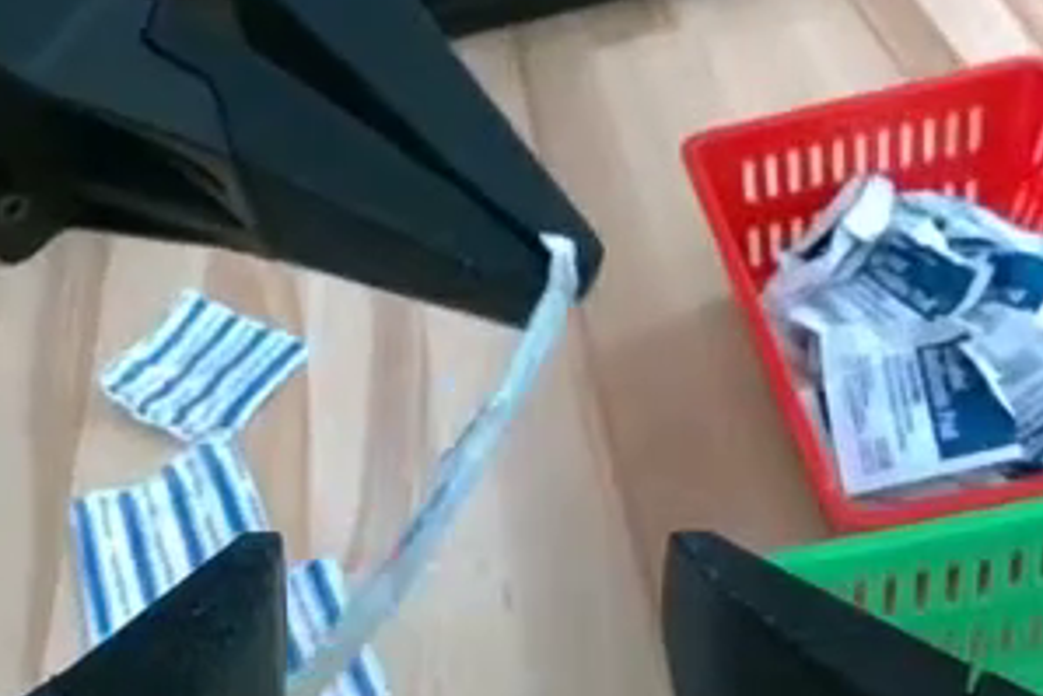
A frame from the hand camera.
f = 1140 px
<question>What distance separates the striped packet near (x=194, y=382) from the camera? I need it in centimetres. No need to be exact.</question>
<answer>42</answer>
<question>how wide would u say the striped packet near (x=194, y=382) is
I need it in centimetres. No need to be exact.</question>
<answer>6</answer>
